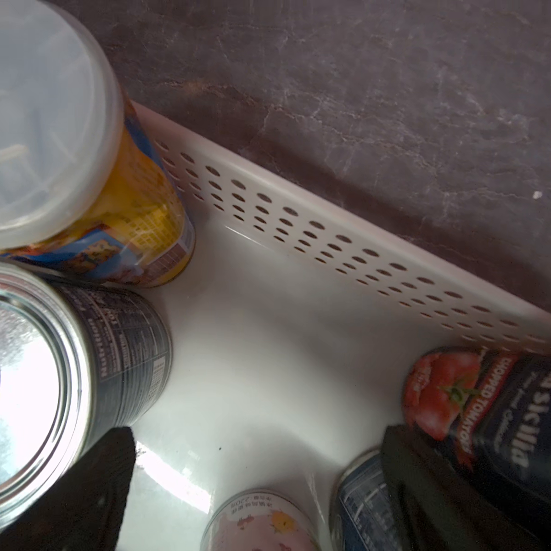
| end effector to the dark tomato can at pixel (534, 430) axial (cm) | 1.5 |
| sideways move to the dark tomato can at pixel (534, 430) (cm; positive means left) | -10.2 |
